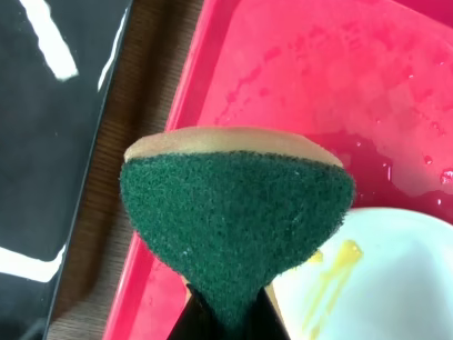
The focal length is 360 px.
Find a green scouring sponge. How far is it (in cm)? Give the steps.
Pixel: (237, 222)
Opposite edges: (122, 169), (282, 271)
Apparent span = sqrt((282 - 122)**2 + (271 - 169)**2) = 190 px
True span ~ 4.2 cm
Distance = focal length * true span / apparent span = 360 * 4.2 / 190 = 8.0 cm
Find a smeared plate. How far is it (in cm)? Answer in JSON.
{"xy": [398, 300], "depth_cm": 20.3}
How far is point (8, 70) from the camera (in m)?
0.16
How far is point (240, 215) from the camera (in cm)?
7.4
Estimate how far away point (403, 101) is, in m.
0.18
